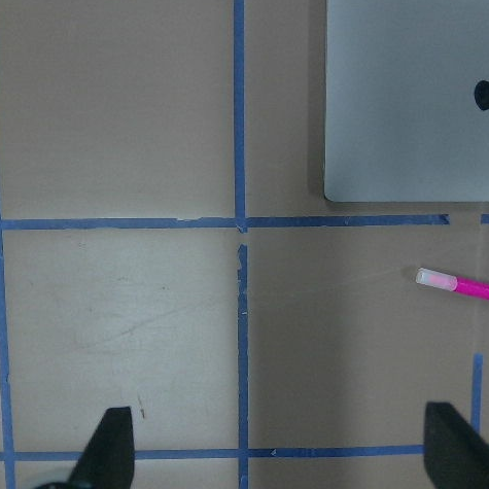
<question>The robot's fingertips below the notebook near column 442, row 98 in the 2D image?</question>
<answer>yes</answer>
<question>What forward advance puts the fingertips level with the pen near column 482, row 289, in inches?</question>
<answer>12.1 in</answer>
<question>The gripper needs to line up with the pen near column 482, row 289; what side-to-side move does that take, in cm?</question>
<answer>right: 22.8 cm</answer>
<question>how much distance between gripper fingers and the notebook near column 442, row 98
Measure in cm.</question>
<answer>39.3 cm</answer>
